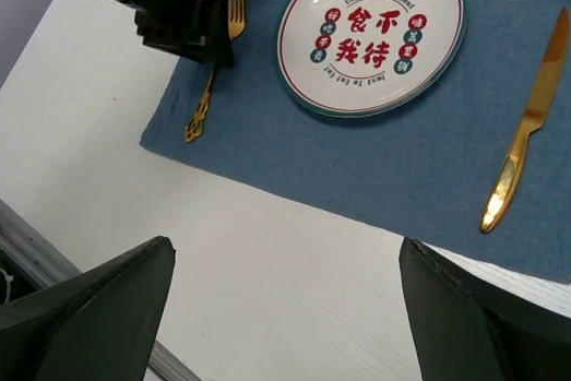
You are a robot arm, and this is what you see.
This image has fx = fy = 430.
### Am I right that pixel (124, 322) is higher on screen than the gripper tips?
no

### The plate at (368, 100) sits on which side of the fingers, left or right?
right

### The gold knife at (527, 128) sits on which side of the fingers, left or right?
right

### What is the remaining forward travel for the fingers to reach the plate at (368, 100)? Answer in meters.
approximately 0.264 meters

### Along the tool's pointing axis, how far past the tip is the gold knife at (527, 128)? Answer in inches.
approximately 7.8 inches

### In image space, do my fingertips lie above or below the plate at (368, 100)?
below

